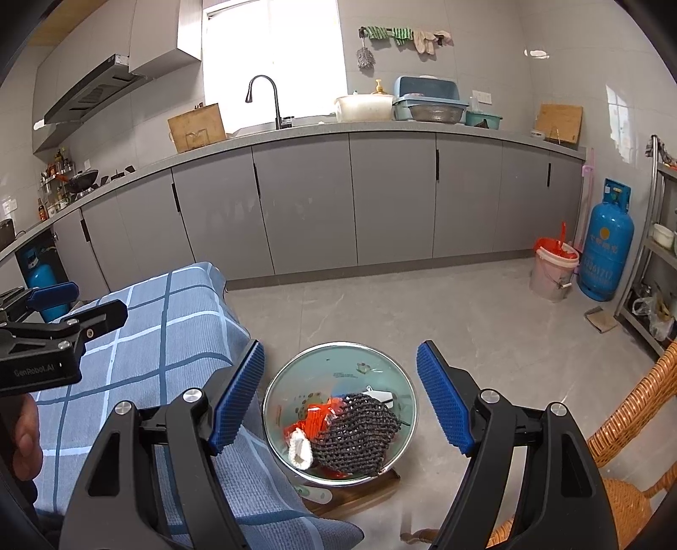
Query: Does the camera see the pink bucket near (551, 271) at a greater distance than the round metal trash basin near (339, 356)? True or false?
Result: true
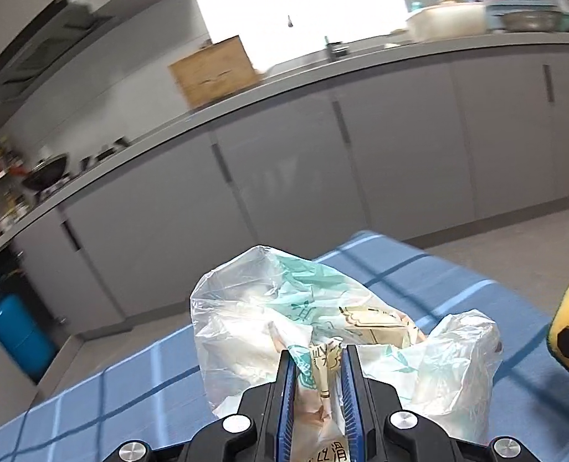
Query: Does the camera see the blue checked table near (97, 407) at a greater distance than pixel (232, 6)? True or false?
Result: false
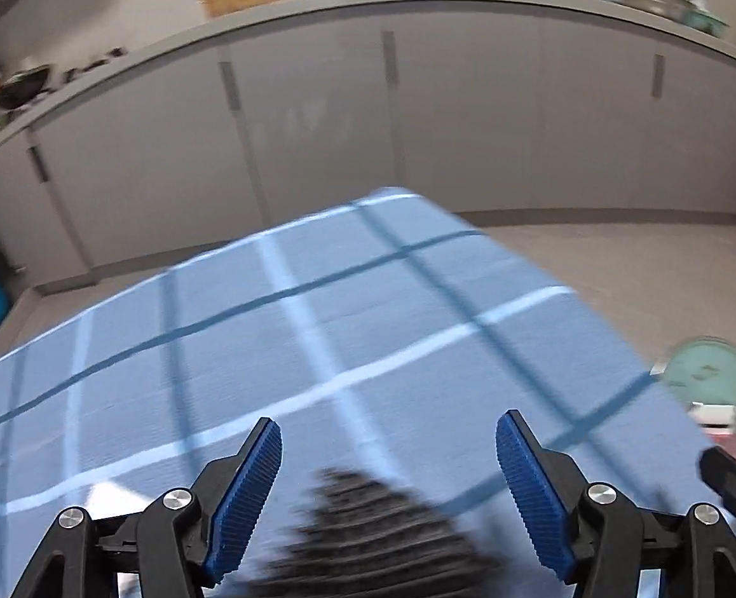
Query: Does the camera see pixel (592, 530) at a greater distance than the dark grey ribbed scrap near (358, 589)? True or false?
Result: false
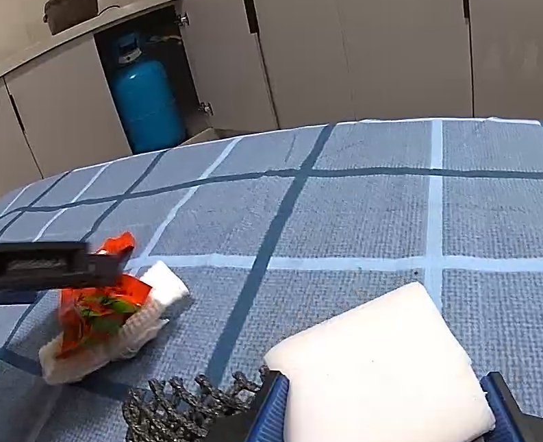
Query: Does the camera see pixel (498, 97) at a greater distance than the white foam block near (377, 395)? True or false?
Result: true
